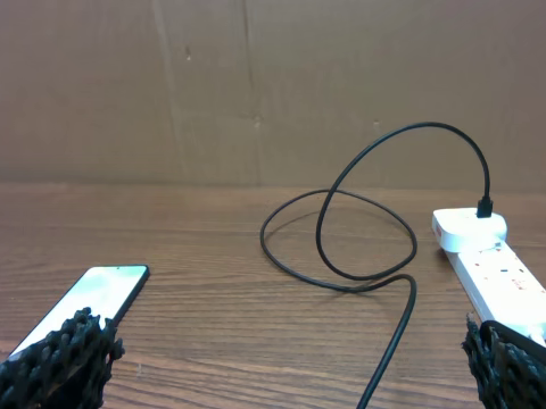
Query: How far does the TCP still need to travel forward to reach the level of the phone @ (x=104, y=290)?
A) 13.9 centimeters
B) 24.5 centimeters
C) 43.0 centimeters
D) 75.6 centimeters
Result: B)
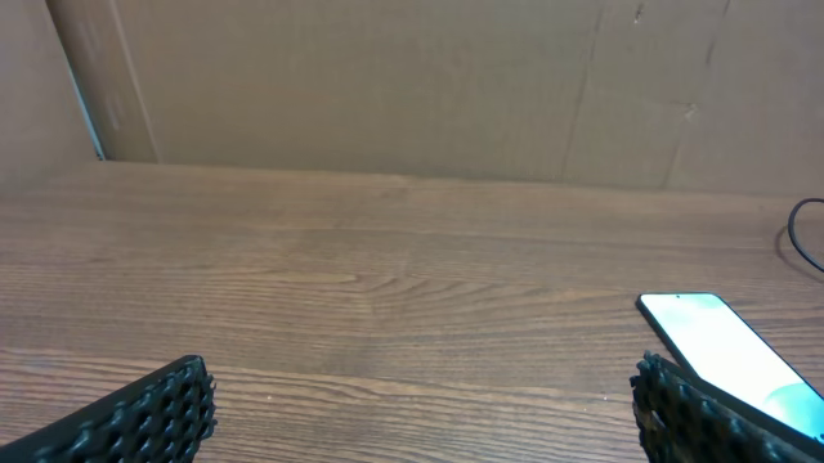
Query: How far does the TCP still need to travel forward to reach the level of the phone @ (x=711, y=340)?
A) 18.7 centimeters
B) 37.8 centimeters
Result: A)
